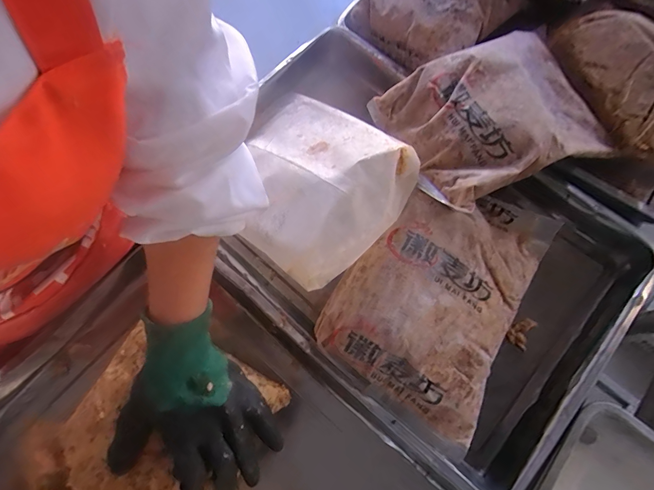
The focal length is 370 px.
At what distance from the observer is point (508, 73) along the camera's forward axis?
0.470 meters

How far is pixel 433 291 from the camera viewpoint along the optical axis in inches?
16.45

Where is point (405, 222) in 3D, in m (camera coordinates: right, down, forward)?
(0.095, -0.027, 0.451)

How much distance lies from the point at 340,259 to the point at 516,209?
251 mm

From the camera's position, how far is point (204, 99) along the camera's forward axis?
10.26 inches

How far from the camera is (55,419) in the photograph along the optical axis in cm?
46.0

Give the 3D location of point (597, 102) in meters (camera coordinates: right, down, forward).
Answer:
(0.381, -0.200, 0.524)

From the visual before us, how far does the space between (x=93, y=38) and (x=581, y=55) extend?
603mm

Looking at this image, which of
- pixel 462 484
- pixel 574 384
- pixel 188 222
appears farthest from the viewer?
pixel 574 384

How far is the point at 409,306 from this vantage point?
0.411 metres

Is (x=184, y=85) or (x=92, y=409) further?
(x=92, y=409)

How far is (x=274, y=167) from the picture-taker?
0.452 meters

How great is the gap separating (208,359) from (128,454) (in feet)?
0.380

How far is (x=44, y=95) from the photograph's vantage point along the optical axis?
0.165 m

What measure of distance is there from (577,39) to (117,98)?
1.921ft

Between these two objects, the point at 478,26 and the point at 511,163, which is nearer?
the point at 511,163

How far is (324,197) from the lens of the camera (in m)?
0.397

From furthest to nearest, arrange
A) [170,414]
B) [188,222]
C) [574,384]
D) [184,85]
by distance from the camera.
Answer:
[574,384]
[170,414]
[188,222]
[184,85]

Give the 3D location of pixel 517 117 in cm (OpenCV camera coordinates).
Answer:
(22.0, -14.6, 42.9)

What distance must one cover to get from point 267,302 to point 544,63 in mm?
499

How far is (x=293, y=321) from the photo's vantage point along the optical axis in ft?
1.481

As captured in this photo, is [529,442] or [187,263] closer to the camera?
[187,263]

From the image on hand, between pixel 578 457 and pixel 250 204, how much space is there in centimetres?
52.2
